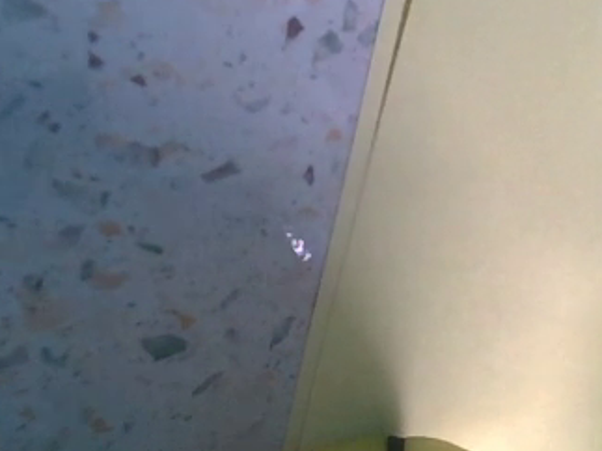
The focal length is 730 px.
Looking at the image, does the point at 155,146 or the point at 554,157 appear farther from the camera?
the point at 554,157

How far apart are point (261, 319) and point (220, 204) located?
14 millimetres

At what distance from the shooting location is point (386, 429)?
0.303 feet

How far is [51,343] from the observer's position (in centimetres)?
6.5

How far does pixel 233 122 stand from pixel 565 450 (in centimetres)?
8.8

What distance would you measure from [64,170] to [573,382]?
0.283 ft

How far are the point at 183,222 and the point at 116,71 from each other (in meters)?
0.01

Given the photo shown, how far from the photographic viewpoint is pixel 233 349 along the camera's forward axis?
0.245 feet

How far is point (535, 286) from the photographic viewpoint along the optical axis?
0.318 feet

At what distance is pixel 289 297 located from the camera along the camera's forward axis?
7.6 cm

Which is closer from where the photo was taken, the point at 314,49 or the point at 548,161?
the point at 314,49

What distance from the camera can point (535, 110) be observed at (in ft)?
0.27

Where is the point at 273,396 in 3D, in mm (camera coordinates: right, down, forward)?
(-3, 18, 80)

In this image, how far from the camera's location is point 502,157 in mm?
84

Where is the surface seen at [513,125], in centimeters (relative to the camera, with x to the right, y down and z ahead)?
(2.5, -1.2, 8.3)

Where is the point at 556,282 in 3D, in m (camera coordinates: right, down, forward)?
(0.036, 0.008, 0.099)

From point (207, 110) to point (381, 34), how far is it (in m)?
0.02

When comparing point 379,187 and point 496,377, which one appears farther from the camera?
point 496,377

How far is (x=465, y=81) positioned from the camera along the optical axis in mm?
76

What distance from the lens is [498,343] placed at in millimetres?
97
